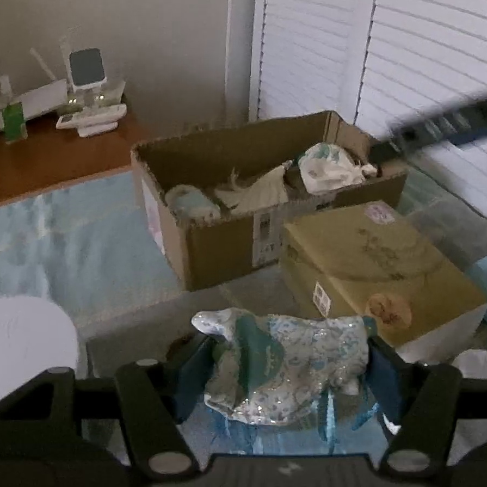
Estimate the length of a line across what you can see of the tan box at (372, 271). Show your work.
Real span ≈ 15.4 cm
Opposite edges: (284, 232), (481, 319)
Span in pixels = sqrt((481 - 284)^2 + (319 - 232)^2) = 215 px
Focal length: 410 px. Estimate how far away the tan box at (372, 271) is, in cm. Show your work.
Distance from the camera = focal length * real span / span in pixels = 410 * 15.4 / 215 = 29.4 cm
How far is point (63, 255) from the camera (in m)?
0.334
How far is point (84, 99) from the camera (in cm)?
69.8
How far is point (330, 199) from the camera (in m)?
0.330
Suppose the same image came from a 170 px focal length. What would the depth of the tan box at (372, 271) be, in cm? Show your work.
Distance from the camera = focal length * real span / span in pixels = 170 * 15.4 / 215 = 12.2 cm
